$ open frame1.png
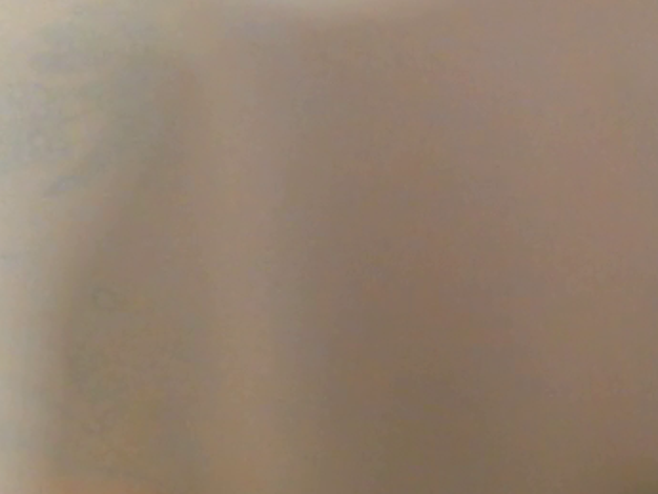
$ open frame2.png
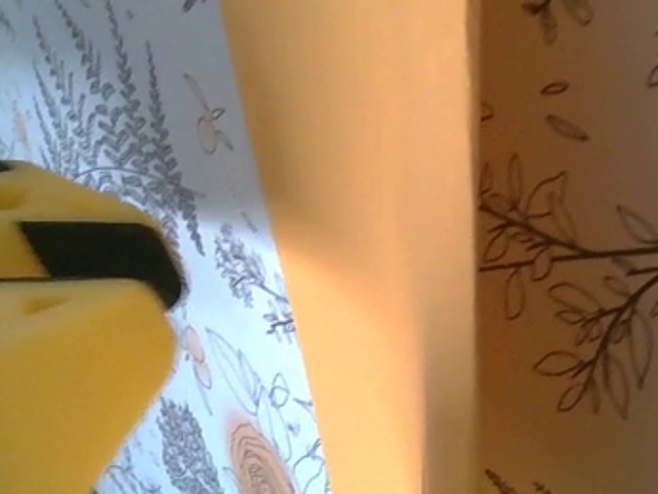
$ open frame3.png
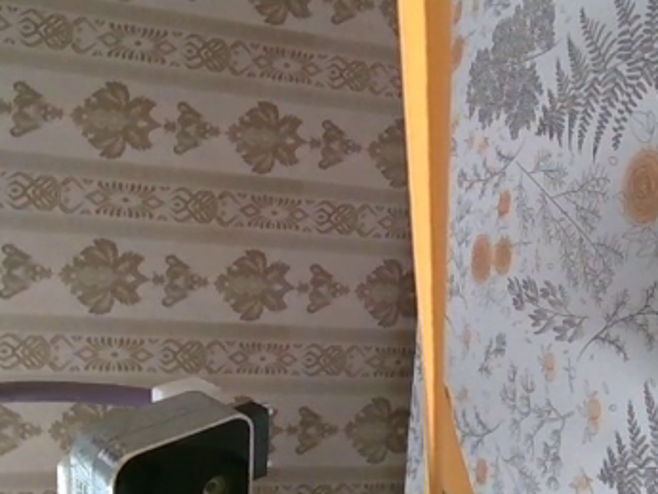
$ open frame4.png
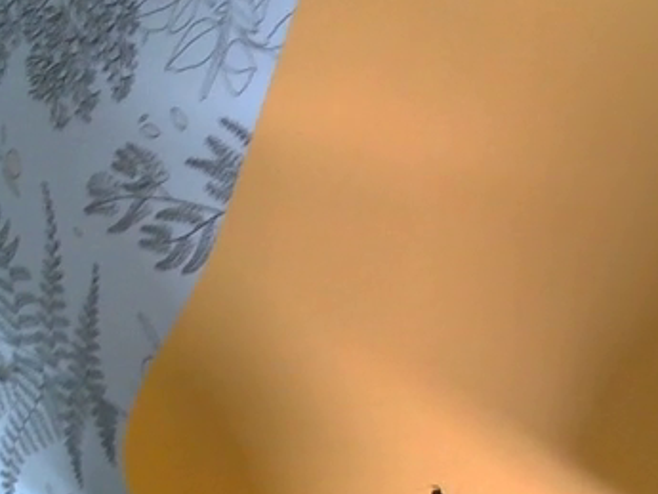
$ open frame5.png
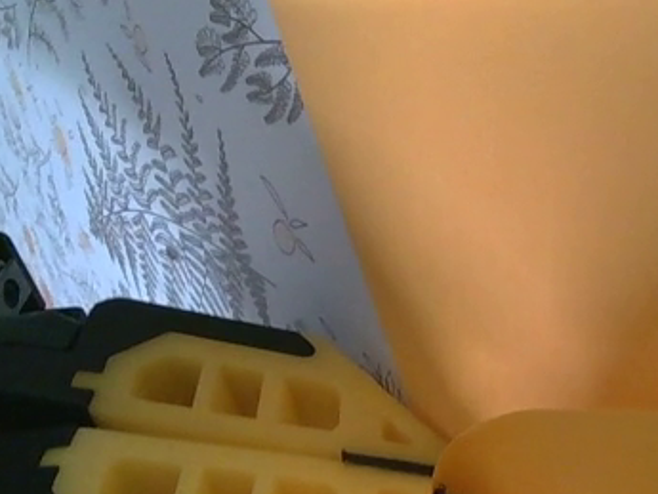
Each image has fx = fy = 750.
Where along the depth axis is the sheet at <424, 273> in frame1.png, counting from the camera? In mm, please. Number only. 88
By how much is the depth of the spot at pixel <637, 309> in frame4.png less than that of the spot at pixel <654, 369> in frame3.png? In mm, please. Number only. 262
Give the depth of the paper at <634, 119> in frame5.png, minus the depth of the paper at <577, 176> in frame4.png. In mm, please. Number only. -22
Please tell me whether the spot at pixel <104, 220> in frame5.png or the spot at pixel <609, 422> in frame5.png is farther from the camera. spot at pixel <104, 220> in frame5.png
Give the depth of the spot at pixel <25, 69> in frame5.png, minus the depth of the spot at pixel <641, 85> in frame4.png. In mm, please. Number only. 230
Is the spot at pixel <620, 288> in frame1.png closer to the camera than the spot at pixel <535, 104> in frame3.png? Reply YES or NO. YES.
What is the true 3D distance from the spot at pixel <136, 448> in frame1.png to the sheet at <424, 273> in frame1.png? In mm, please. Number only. 42
